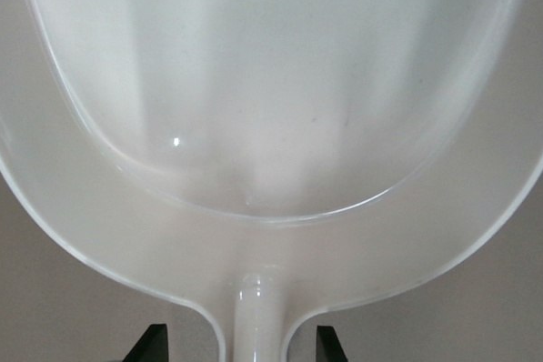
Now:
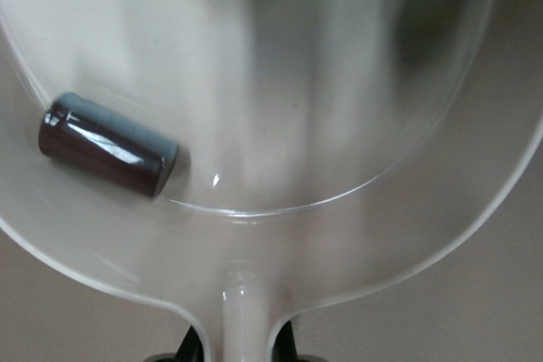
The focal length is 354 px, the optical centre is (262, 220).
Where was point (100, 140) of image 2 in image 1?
moved
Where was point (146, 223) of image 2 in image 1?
[188, 231]
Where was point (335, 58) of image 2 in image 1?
[371, 79]
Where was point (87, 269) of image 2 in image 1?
[139, 275]
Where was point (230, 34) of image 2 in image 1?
[273, 55]
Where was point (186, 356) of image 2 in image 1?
on the gripper
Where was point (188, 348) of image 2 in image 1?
on the gripper
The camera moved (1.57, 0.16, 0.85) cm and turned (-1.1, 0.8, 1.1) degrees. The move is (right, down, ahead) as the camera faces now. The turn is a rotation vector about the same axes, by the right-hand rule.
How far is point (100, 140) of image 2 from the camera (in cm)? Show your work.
Same point in image 1: it moved, so can't triangulate
Depth by eye ≈ 15.7 cm
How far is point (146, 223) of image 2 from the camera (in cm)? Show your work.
Same point in image 1: (188, 231)
Lens distortion: small
Without the rotation = (188, 231) rotated by (1.1, -0.8, -1.1) degrees = (183, 226)
Shift in x = 183 − 146 = 37 px
Pixels from centre = 183 − 262 = -79 px
Depth = (focal length × move right − pixels from centre × move ahead) / shift = (354 × 1.57 − (-79) × 0.85) / 37 = (555.78 − (-67.15)) / 37 = 622.93 / 37 = 16.8 cm
